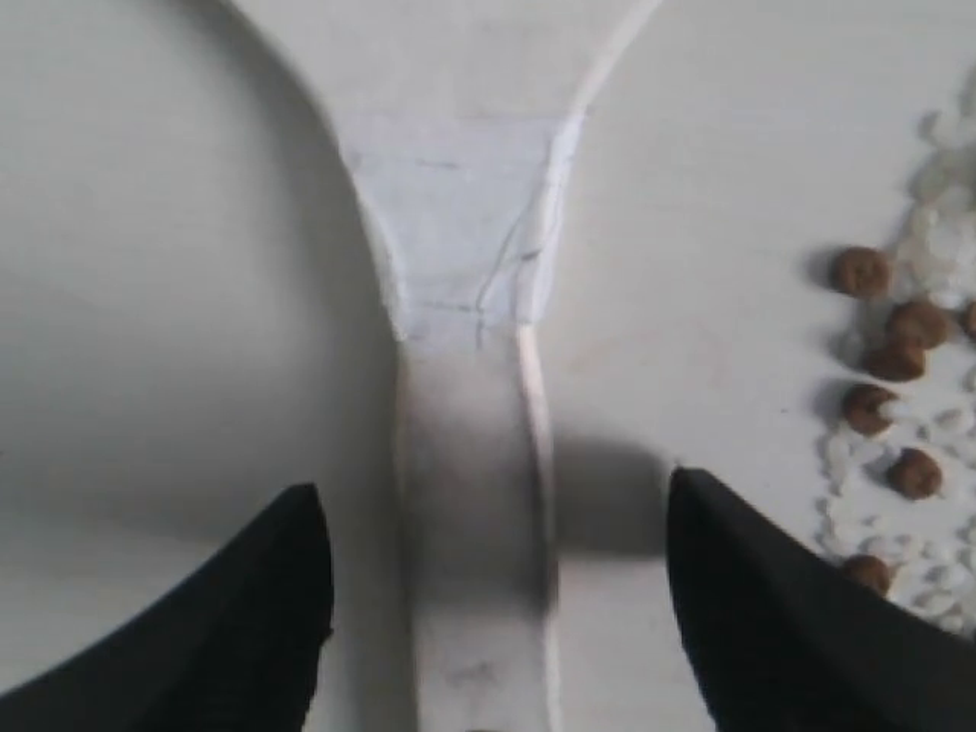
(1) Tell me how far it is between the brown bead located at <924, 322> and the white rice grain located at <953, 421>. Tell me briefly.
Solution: roughly 0.018 meters
